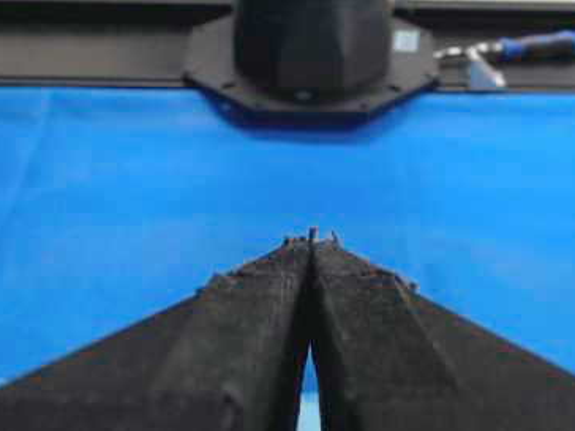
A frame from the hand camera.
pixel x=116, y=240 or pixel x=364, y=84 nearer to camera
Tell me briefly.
Pixel x=116, y=240, I think.
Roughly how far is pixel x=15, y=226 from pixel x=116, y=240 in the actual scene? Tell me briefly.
Somewhere around 69 mm.
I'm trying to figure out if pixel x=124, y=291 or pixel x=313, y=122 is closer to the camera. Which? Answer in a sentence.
Pixel x=124, y=291 is nearer the lens.
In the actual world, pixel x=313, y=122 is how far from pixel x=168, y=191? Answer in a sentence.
They're about 137 mm apart.
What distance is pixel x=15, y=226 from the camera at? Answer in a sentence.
I'd say 657 mm.
